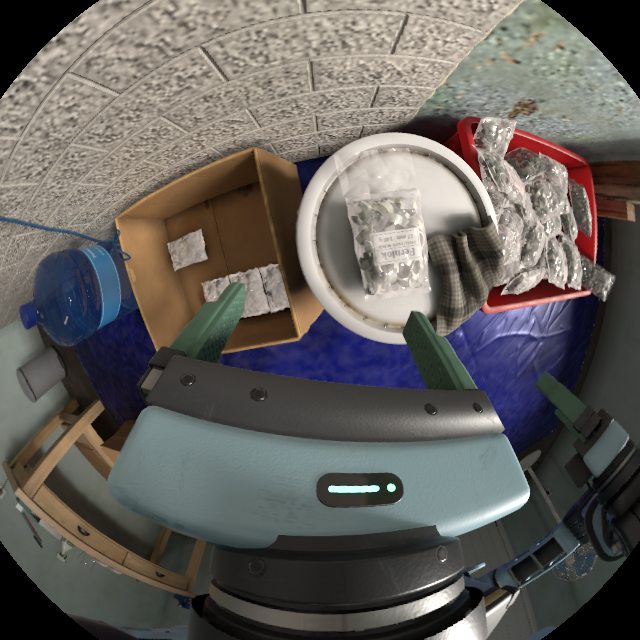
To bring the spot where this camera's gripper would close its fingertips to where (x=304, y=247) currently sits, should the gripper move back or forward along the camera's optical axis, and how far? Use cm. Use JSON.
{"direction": "forward", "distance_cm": 13.5}

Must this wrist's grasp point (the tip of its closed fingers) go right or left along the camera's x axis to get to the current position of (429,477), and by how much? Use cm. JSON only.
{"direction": "right", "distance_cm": 2.0}

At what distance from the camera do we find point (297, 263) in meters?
0.506

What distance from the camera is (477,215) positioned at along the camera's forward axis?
0.270m

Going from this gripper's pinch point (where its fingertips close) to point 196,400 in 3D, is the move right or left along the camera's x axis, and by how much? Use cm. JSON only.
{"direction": "left", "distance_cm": 3.7}

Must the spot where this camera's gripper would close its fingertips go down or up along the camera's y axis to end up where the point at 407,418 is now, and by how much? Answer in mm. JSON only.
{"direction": "down", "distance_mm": 34}

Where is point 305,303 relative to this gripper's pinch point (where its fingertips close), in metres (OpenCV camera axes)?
(-0.039, -0.031, 0.379)

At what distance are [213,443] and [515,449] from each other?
188.1 centimetres

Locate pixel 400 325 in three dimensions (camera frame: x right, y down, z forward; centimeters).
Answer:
(12.1, 0.8, 33.8)

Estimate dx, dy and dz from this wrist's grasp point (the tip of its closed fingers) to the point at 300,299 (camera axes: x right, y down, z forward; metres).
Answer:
(-0.048, -0.038, 0.357)

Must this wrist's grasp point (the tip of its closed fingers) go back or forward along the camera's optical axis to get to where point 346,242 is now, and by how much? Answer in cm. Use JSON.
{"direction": "forward", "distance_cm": 14.3}

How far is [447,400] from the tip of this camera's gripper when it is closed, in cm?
10.0

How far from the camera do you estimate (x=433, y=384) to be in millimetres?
110

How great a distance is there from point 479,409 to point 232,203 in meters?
0.710

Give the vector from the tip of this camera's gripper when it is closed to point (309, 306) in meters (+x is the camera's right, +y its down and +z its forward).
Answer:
(-0.030, -0.025, 0.398)

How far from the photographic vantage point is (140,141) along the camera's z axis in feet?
0.654

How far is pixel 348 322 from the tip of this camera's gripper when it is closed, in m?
0.174

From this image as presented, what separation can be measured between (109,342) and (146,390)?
118.3cm

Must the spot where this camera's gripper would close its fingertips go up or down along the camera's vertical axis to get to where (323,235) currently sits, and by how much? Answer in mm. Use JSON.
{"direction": "up", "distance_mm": 103}

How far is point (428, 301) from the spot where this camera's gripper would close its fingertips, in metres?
0.229
